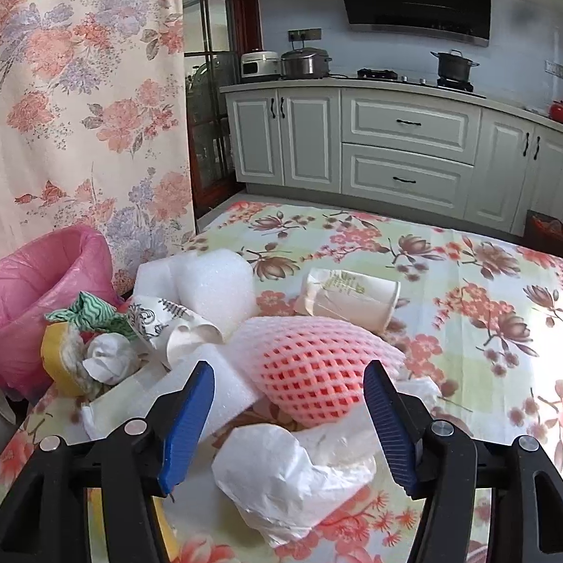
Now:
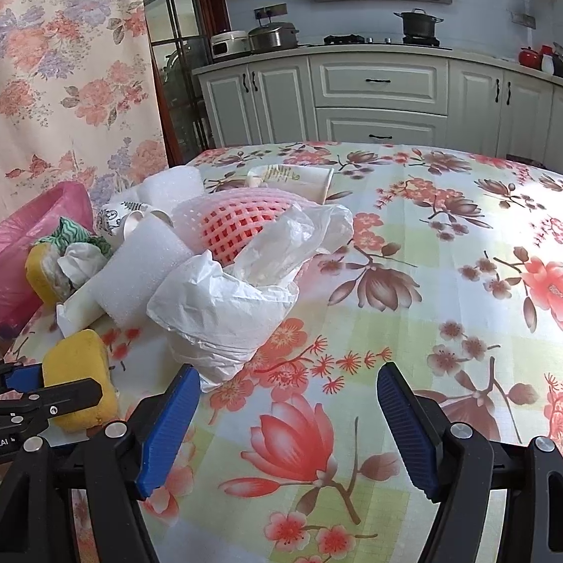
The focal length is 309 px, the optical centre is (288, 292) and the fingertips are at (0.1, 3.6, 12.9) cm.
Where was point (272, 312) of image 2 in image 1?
[352, 492]
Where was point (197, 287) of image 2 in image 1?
[286, 484]
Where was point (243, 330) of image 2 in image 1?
[323, 510]
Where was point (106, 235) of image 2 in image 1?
[141, 339]
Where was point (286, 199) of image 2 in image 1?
[364, 346]
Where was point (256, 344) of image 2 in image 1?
[330, 513]
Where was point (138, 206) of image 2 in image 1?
[181, 313]
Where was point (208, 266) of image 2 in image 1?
[297, 458]
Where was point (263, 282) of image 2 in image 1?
[345, 462]
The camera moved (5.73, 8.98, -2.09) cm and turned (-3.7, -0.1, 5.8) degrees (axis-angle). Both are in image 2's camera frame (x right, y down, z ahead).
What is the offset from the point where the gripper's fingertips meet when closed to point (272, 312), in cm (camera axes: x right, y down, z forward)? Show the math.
Same point in image 1: (352, 492)
Lens distortion: too large to triangulate
Depth ≈ 17.6 cm
Right of the camera = (x - centre x) * depth / focal length = (272 - 288) * 17.6 / 309 = -0.9 cm
Down from the camera = (y - centre y) * depth / focal length = (312 - 292) * 17.6 / 309 = 1.1 cm
From the fingertips = (right, down, depth) - fingertips = (-0.9, 1.1, 17.6) - (0.1, 3.6, 12.9) = (-1.0, -2.5, 4.7) cm
Between the fingers? no
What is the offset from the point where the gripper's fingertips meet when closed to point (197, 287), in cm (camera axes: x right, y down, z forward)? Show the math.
Same point in image 1: (286, 484)
Lens distortion: too large to triangulate
Depth ≈ 16.1 cm
Right of the camera = (x - centre x) * depth / focal length = (197 - 288) * 16.1 / 309 = -4.7 cm
Down from the camera = (y - centre y) * depth / focal length = (287 - 292) * 16.1 / 309 = -0.3 cm
From the fingertips = (right, down, depth) - fingertips = (-4.7, -0.3, 16.1) - (0.1, 3.6, 12.9) = (-4.8, -3.9, 3.2) cm
Between the fingers? no
